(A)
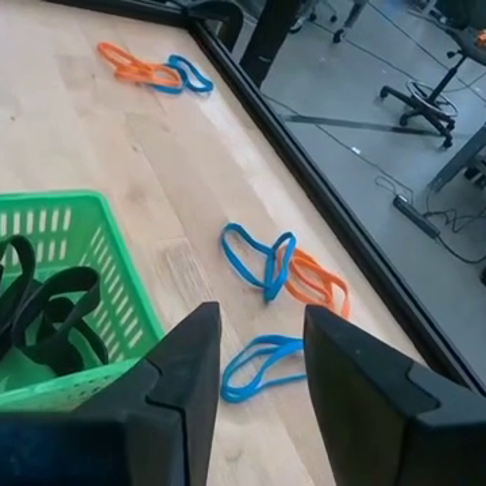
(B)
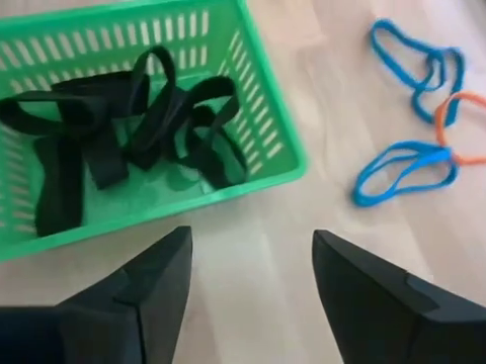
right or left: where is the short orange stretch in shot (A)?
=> Left
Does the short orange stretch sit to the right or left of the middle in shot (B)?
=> Right
